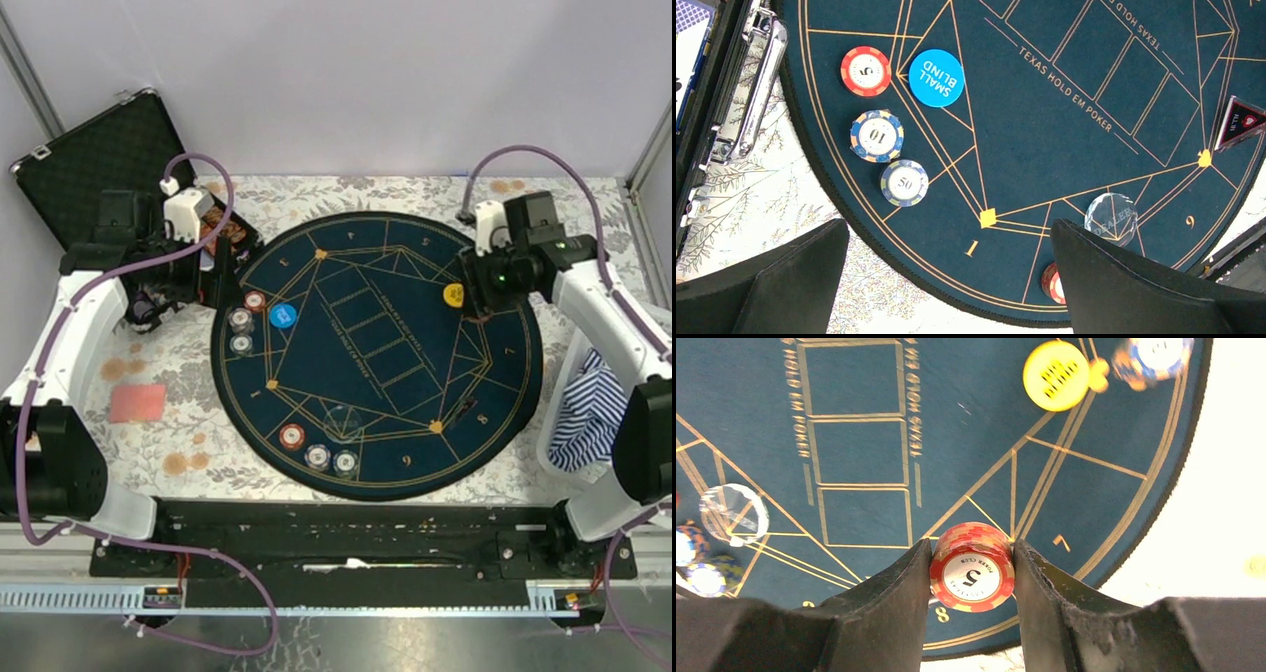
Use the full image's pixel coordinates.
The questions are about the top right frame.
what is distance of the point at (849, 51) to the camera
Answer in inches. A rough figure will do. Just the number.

11

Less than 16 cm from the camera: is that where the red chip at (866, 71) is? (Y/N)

N

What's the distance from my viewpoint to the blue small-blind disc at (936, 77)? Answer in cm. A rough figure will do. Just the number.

31

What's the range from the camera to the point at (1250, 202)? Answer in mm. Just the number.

471

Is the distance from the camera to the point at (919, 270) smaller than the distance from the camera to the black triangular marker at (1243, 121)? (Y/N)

Y

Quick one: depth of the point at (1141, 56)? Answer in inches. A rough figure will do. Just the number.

15

